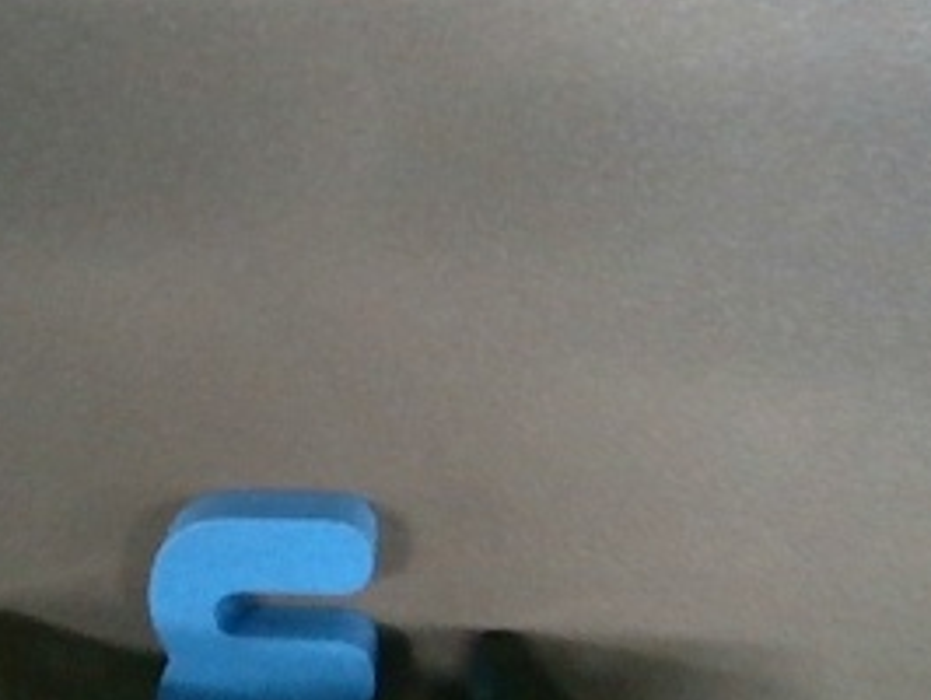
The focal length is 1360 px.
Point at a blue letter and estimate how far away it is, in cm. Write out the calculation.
Location: (267, 659)
Opposite edges: (163, 665), (380, 662)
Apparent size = sqrt((380 - 163)^2 + (665 - 662)^2) = 217 px
True size: about 2.3 cm
Depth = focal length * true size / apparent size = 1360 * 2.3 / 217 = 14.4 cm
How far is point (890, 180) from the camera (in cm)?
13.6
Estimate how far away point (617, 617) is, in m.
0.147
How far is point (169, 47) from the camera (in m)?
0.143
